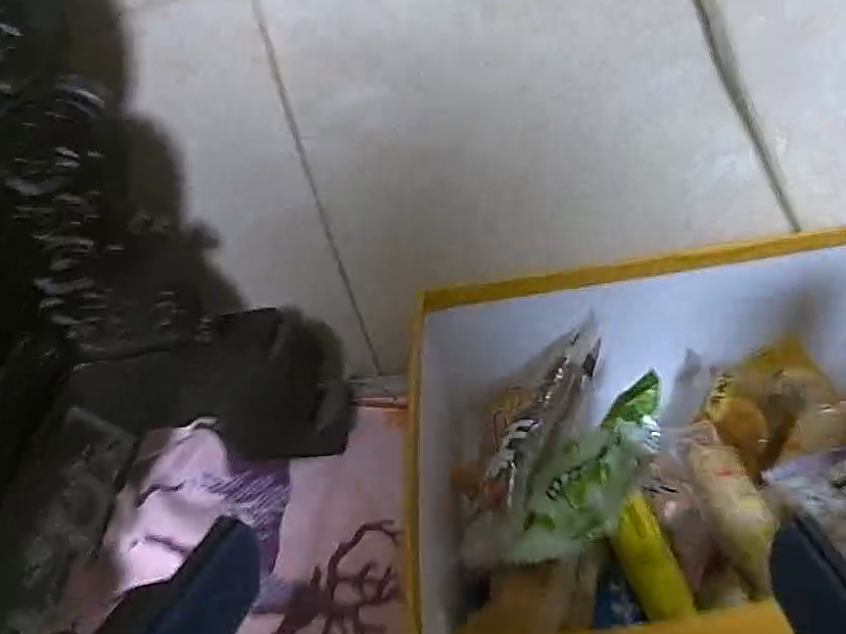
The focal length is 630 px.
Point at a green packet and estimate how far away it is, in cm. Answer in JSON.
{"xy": [577, 492], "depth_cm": 29.3}
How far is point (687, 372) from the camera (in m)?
0.425
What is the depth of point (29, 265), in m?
0.324
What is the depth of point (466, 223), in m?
0.414
